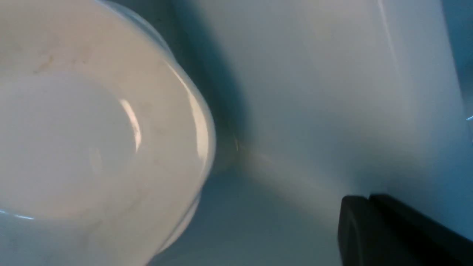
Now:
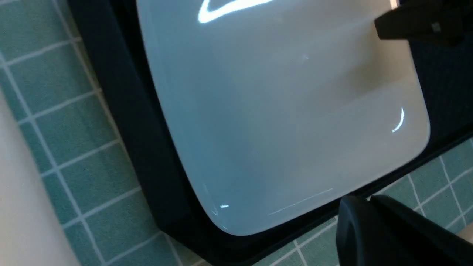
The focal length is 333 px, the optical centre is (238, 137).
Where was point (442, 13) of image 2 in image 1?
moved
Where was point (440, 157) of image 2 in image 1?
out of view
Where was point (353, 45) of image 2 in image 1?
out of view
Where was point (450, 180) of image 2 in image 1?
out of view
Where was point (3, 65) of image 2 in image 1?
out of view
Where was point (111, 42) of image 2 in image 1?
out of view
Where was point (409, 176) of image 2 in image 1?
out of view
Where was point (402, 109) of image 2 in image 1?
out of view
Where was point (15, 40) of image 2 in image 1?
out of view
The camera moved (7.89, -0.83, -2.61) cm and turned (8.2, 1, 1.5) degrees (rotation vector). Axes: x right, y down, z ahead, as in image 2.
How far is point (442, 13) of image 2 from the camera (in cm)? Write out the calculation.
Match in image 1: it moved, so can't triangulate
Depth by eye ≈ 22.3 cm
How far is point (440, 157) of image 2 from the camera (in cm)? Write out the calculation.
Match in image 1: out of view, so can't triangulate
Depth by eye ≈ 36.0 cm
